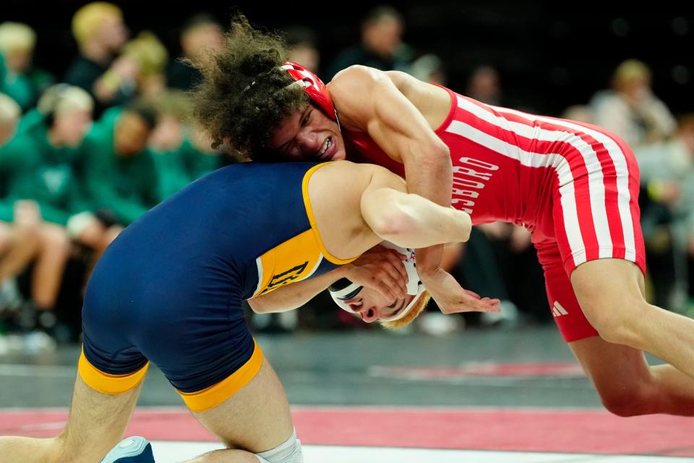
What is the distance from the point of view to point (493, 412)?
25.1 feet

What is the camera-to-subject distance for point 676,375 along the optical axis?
600cm

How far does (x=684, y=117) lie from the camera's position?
1797 cm

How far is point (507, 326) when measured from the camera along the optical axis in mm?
16078

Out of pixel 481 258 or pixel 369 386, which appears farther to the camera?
pixel 481 258

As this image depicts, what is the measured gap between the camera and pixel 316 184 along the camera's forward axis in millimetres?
4695

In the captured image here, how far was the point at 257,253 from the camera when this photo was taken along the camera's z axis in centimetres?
456

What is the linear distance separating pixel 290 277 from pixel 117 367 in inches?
19.6

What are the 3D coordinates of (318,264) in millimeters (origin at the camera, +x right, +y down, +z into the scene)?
(-73, 84, 4879)

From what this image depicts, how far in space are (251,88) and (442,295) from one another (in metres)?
0.81

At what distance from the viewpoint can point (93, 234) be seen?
12.9 metres

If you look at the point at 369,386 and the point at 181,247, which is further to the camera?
the point at 369,386

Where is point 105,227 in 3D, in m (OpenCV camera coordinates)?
(-1.66, -0.03, 13.05)

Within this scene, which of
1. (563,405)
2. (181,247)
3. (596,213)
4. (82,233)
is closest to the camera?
(181,247)

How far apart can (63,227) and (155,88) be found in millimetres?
1682

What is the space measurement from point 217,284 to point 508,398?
4.28 m

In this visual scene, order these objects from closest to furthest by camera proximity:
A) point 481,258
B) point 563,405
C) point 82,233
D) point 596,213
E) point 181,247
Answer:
point 181,247
point 596,213
point 563,405
point 82,233
point 481,258

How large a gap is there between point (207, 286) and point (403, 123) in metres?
1.03

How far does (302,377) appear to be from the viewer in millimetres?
10008

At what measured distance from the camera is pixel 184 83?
14570mm

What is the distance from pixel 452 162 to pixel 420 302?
0.48 metres

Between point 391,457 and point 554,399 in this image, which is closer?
point 391,457

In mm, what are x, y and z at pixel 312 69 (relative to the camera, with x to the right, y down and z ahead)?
(-259, -1218, 14352)
